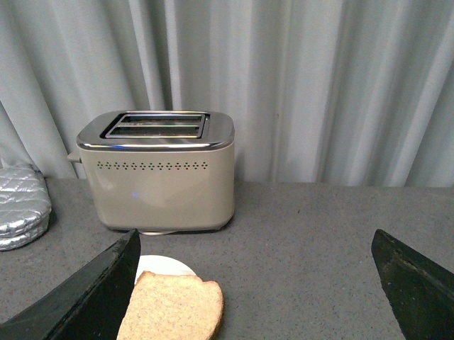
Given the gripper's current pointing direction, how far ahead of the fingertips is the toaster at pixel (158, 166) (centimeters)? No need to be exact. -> About 30 cm
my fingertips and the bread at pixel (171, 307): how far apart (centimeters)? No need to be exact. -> About 31 cm
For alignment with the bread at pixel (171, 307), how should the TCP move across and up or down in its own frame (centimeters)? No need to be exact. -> Left 8 cm, then down 26 cm
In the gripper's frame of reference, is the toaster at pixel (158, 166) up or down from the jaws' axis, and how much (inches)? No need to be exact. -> Down 5 in
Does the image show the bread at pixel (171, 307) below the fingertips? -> Yes
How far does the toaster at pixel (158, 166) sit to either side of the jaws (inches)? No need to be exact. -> Left 4 in
